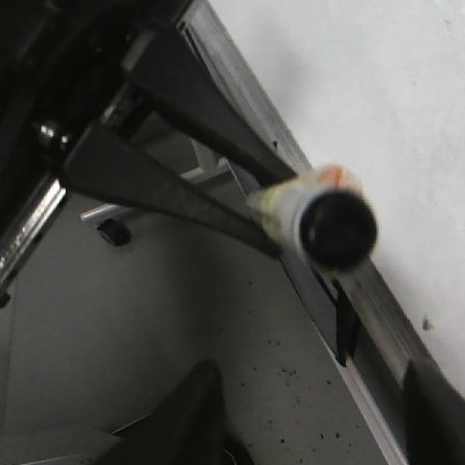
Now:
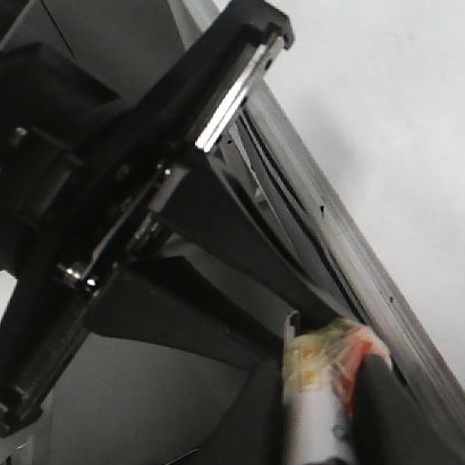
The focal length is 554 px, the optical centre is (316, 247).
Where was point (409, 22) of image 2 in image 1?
out of view
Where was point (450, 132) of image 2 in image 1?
[390, 65]
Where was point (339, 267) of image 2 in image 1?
hidden
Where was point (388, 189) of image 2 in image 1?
[334, 122]
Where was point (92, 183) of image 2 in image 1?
moved
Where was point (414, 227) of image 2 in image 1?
[357, 156]
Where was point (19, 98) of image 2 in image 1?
moved
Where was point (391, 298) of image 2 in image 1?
hidden
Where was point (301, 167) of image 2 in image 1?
[254, 105]
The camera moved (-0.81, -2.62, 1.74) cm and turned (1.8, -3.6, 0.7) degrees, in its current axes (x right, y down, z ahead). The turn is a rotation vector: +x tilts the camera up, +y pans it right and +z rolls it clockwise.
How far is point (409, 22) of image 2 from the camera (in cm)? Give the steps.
Same point in image 1: out of view, so can't triangulate
Depth ≈ 24.8 cm
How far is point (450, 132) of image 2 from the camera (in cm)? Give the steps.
Same point in image 1: (390, 65)
Lens distortion: small
Corrected for the turn = (390, 65) rotated by (-1.8, 3.6, -0.7) degrees = (423, 81)
Parallax in y = 81 − 132 = -51 px
Pixels from centre = 81 − 247 = -166 px
Depth = (focal length × move down − pixels from centre × move ahead) / parallax = (554 × (-2.62) − (-166) × 1.74) / (-51) = (-1451.48 − (-288.84)) / (-51) = -1162.64 / (-51) = 22.8 cm
